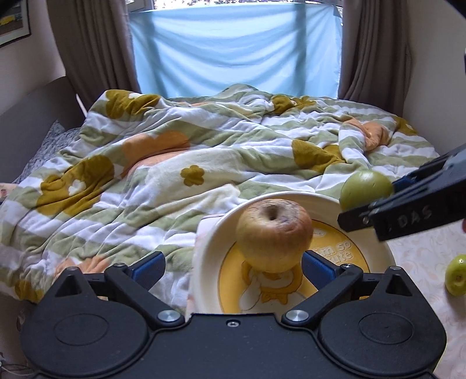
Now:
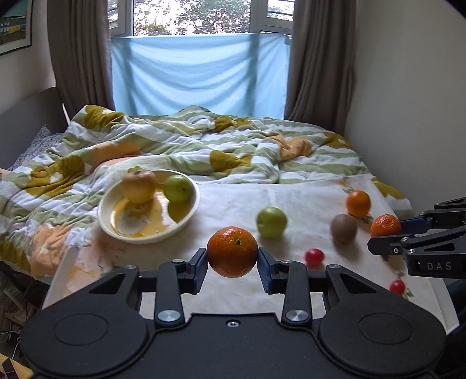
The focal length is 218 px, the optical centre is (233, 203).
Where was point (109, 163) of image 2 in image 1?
[150, 163]
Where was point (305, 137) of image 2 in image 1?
[379, 122]
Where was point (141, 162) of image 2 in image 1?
[198, 159]
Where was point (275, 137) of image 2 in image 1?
[351, 122]
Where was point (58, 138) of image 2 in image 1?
[74, 134]
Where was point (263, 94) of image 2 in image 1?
[314, 71]
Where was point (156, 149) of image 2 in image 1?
[210, 139]
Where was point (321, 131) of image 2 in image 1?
[387, 115]
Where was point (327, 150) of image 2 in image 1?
[403, 138]
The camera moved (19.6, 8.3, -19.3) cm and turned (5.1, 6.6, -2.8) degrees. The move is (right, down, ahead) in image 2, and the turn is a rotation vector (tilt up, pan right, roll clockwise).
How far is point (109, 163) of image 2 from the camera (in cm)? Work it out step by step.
Same point in image 1: (150, 163)
Lens distortion: too large to triangulate
Estimated depth ≈ 79.2 cm
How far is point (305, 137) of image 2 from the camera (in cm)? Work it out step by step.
Same point in image 1: (379, 122)
Lens distortion: too large to triangulate
Estimated depth ≈ 103.8 cm
